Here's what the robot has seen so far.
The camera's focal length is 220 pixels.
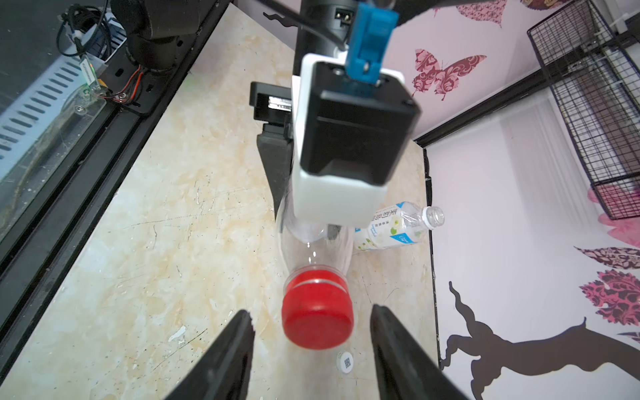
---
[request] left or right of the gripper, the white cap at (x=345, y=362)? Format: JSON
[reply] {"estimate": "right"}
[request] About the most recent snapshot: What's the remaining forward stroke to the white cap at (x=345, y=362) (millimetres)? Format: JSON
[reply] {"estimate_mm": 169}
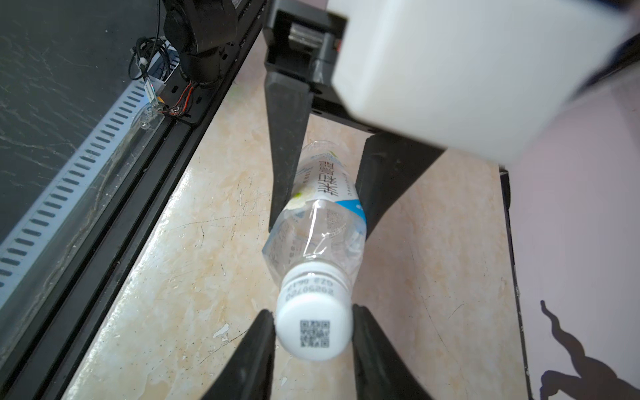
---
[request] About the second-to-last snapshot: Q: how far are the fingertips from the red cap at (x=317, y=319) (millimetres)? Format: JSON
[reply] {"estimate_mm": 5}
